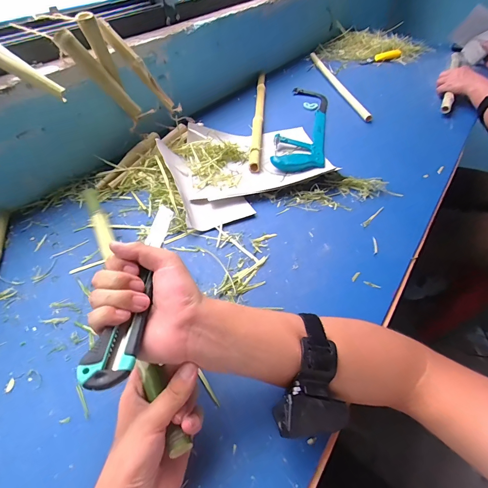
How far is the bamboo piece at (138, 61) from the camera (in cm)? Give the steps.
Edges: (96, 19), (179, 112)
Actual size ≈ 23.6 cm
Size in pixels = sqrt((179 - 96)^2 + (112 - 19)^2) = 125 px
Focal length ≈ 310 px
Depth = focal length * actual size / size in pixels = 310 * 23.6 / 125 = 58.5 cm
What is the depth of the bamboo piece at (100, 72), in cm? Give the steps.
Edges: (57, 31), (138, 117)
Actual size ≈ 20.9 cm
Size in pixels = sqrt((138 - 57)^2 + (117 - 31)^2) = 118 px
Depth = focal length * actual size / size in pixels = 310 * 20.9 / 118 = 54.9 cm
